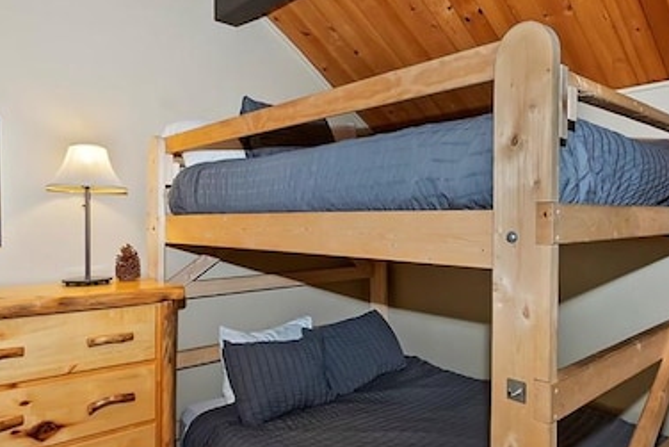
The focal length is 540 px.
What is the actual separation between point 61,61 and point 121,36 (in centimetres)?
30

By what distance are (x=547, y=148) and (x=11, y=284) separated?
215 centimetres

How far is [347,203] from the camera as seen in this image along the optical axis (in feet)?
4.80

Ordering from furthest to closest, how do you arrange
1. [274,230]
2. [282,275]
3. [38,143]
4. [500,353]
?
[282,275] → [38,143] → [274,230] → [500,353]

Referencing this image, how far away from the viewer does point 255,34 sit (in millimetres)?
2962

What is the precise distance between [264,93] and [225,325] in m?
1.29

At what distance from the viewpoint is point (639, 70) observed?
7.51ft

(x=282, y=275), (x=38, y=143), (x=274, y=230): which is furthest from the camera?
(x=282, y=275)

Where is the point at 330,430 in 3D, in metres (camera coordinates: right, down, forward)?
(-0.01, 0.81, 2.13)

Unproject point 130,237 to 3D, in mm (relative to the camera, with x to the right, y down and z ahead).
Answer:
(-951, 65, 2555)

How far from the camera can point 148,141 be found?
258cm

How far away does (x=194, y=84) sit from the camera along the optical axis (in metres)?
2.75

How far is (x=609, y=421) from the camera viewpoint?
2126 mm

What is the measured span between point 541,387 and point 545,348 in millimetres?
78

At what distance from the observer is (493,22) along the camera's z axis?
2308mm

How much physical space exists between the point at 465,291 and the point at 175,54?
199cm

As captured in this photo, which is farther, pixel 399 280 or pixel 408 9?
pixel 399 280

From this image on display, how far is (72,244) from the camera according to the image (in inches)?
94.2

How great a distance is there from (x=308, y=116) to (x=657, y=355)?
122 cm

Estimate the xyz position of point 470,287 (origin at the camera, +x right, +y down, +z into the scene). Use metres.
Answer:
(0.77, 0.36, 2.98)

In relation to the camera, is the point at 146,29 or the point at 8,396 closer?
the point at 8,396

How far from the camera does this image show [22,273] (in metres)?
2.28

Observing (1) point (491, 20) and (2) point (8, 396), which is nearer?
(2) point (8, 396)
